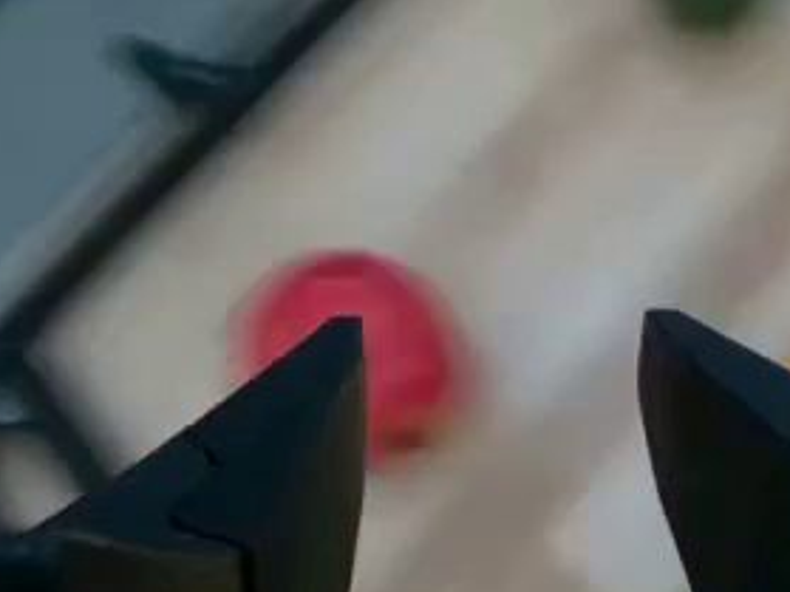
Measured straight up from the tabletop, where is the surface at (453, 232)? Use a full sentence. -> Relative to the tabletop, the height of the surface at (453, 232) is 0.0 centimetres.
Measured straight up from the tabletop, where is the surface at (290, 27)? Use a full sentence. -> The surface at (290, 27) is 1.7 centimetres above the tabletop.
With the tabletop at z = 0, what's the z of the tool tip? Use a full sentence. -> The tool tip's height over the tabletop is 24.4 centimetres.
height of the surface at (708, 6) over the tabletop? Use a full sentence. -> The surface at (708, 6) is 3.0 centimetres above the tabletop.
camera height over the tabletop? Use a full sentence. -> The lens's height over the tabletop is 35.0 centimetres.
